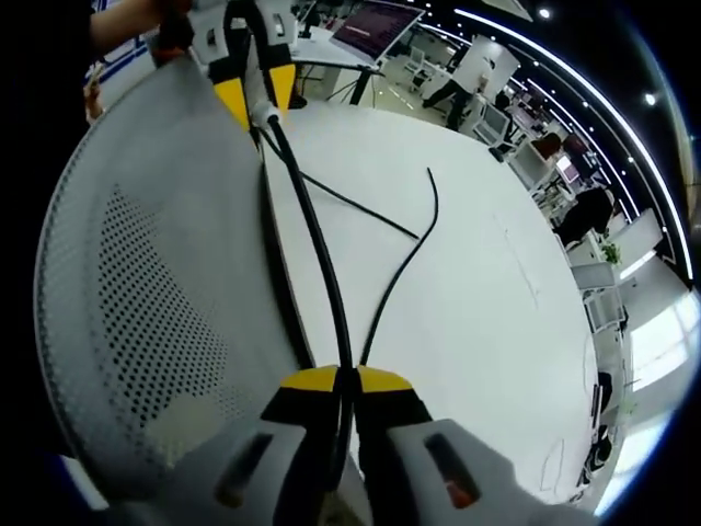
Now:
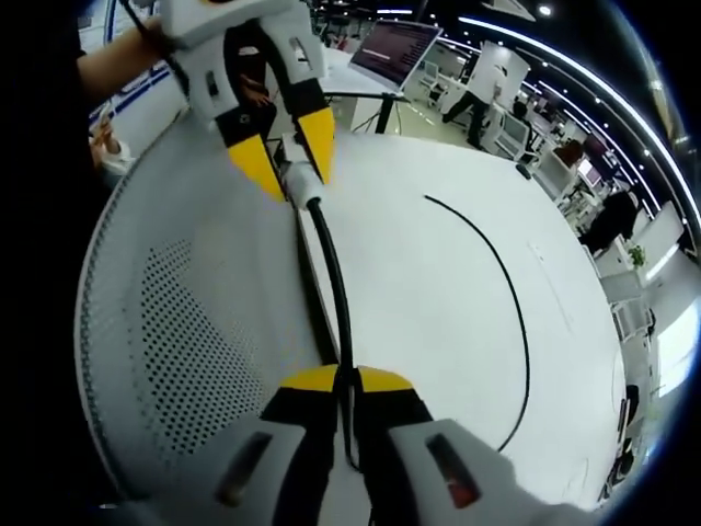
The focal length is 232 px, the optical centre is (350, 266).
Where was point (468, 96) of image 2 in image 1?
[451, 85]
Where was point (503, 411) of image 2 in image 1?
[466, 371]
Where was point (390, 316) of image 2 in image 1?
[346, 261]
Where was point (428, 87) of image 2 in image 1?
[412, 72]
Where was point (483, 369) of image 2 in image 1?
[443, 325]
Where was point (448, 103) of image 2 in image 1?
[430, 89]
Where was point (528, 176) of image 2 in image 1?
[501, 160]
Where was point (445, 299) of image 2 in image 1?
[403, 252]
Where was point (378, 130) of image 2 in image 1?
[352, 102]
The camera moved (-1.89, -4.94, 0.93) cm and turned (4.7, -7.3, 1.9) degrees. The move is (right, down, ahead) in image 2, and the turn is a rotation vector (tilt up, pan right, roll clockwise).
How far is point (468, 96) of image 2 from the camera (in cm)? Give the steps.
In image 1: (451, 85)
Lens distortion: too large to triangulate
Estimated depth: about 271.3 cm
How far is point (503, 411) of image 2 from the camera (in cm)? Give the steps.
In image 1: (466, 371)
Lens distortion: too large to triangulate
Estimated depth: about 25.1 cm
